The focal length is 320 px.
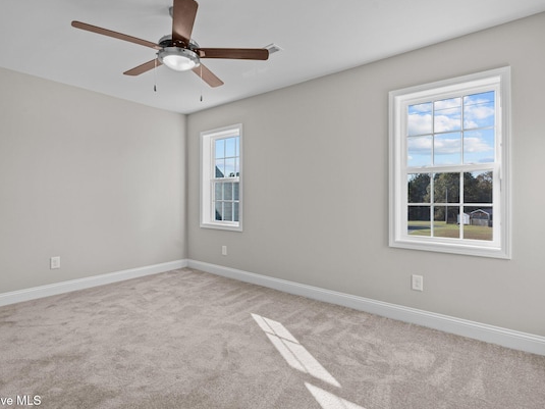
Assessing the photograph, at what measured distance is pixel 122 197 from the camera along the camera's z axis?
14.7 feet

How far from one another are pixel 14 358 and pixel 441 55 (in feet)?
13.7

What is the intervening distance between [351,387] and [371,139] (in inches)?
88.4

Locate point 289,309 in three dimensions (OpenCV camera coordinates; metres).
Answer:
(0.18, 1.10, 3.32)

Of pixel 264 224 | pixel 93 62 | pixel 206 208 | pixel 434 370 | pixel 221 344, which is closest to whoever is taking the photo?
pixel 434 370

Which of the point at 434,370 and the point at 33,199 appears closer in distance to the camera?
the point at 434,370

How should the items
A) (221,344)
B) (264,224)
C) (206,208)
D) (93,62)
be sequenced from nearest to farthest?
(221,344)
(93,62)
(264,224)
(206,208)

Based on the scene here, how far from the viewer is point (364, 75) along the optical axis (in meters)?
3.25

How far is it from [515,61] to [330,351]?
2654mm

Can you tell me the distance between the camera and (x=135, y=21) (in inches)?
97.7

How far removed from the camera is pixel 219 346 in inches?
98.5

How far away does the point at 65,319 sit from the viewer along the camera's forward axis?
303 centimetres

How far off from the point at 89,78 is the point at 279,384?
3764 mm

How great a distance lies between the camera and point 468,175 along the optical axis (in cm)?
277

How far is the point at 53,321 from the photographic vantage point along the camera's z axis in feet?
9.77

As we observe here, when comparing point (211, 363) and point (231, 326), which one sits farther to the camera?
point (231, 326)

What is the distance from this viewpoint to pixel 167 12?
236 cm

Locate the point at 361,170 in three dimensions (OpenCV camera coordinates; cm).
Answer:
(93, -35, 328)

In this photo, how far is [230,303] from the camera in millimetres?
3506

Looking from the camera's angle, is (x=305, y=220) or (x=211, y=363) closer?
(x=211, y=363)

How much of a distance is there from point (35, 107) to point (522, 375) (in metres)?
5.17

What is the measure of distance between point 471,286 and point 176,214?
13.6 ft

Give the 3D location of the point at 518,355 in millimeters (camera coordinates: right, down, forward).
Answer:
(1827, 1121, 2343)
